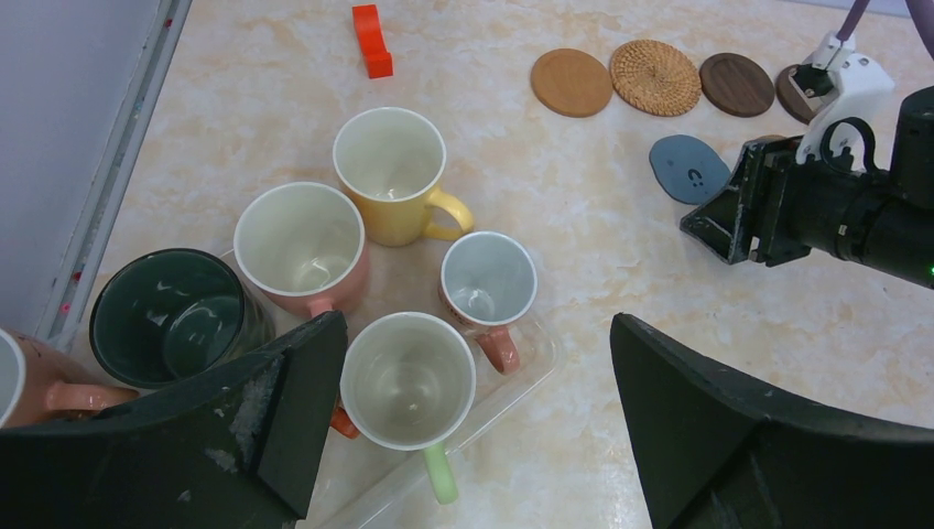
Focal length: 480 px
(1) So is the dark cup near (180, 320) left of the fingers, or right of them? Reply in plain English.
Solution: In the photo, the dark cup near (180, 320) is found to the left of the gripper.
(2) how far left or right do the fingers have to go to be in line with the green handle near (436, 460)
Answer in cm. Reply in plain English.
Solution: Lining my fingers up with the green handle near (436, 460) takes a sideways move of 2.3 cm to the left.
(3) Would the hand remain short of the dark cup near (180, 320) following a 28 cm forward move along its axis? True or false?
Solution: false
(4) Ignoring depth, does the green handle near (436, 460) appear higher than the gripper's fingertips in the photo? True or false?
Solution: False.
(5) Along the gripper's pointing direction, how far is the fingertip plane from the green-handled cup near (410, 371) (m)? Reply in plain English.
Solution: The green-handled cup near (410, 371) lies ahead of the gripper tips, along the gripper axis, by 0.101 m.
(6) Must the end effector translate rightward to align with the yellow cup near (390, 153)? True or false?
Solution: false
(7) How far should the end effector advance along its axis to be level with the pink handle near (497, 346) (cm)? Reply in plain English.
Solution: The approach-axis offset between the TCP and the pink handle near (497, 346) is 9.0 cm.
